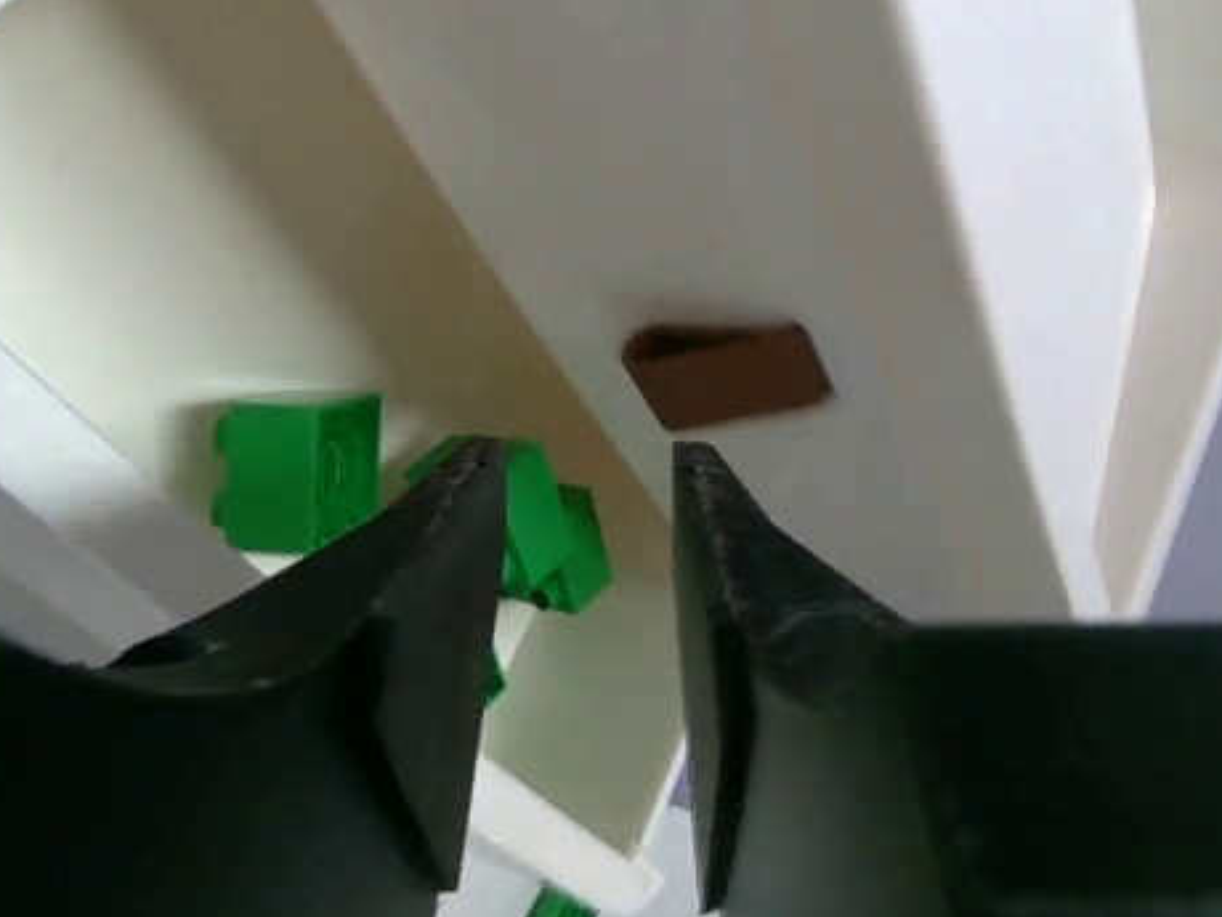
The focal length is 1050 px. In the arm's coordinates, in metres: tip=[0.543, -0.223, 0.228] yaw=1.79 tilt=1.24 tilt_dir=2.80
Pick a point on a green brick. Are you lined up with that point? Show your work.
Green brick: at (298, 453)
Spot straight below the gripper: (120, 439)
Offset right in the image ≈ 0.021 m
Offset up in the image ≈ -0.003 m
Image right, in the arm's axes = (cos(yaw), sin(yaw)) = (cos(1.79), sin(1.79)) = (-0.217, 0.976)
Image up, in the arm's axes = (-sin(yaw), cos(yaw)) = (-0.976, -0.217)
Move = offset right × image right + offset up × image up = 0.021 × (-0.217, 0.976) + (-0.003) × (-0.976, -0.217) = (-0.002, 0.021) m
New position = tip + move = (0.543, -0.223) + (-0.002, 0.021) = (0.541, -0.202) m
Distance to move = √((-0.002)² + 0.021²) = 0.021 m
Lined up (within 0.02 m)? 0.021 ≥ 0.02, so no
